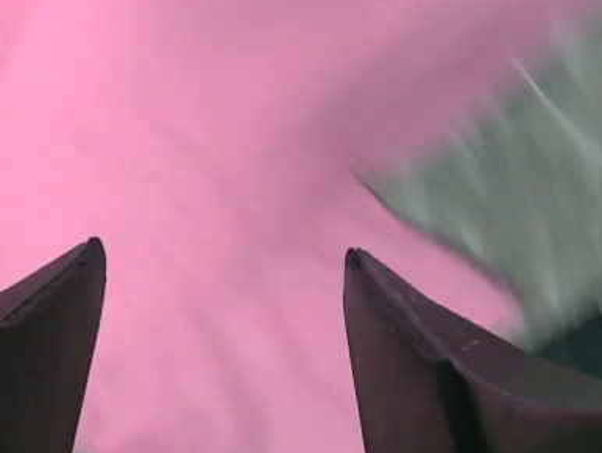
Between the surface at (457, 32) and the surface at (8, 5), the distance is 205 mm.
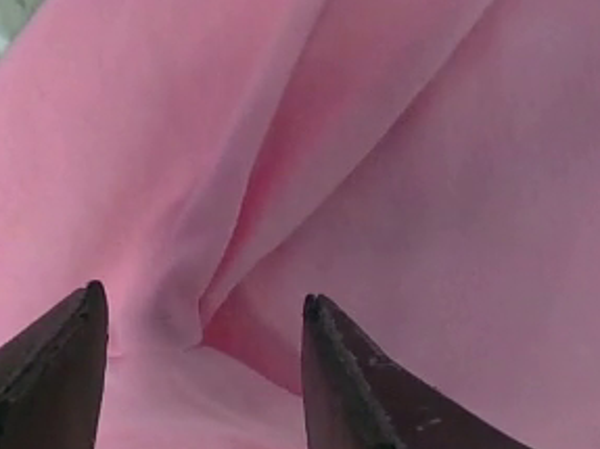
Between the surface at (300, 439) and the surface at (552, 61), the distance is 95 mm.
